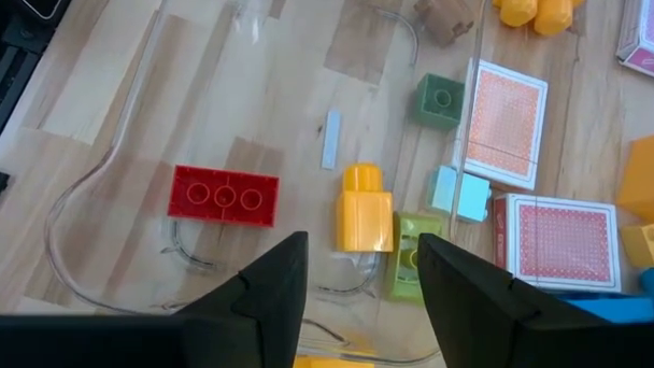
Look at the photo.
What's the depth of the spot at pixel <423, 361> in this frame? In cm, please. Answer in JSON.
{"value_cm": 24.2}
What distance is the red brick @ <224, 197> from the camera at? In cm, please. Answer in JSON.
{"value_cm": 21.7}
the depth at the spot at pixel <489, 228>? In cm, please. Answer in JSON.
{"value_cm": 26.6}
how far is it the spot at pixel <398, 128> to the red brick @ <224, 197>
In cm, please. Answer in JSON.
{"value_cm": 14.0}
distance from camera to the spot at pixel <418, 156>? In cm, please. Answer in JSON.
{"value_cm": 26.9}
Does the spot at pixel <9, 292> lie beyond 10cm of the camera? Answer in JSON.
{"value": true}
How much larger is the depth of the spot at pixel <398, 128> than that of the spot at pixel <81, 342>? In cm, please. Answer in JSON.
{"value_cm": 23.5}
Estimate the camera's range to the spot at pixel <268, 105>. In cm, please. Answer in JSON.
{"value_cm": 25.9}
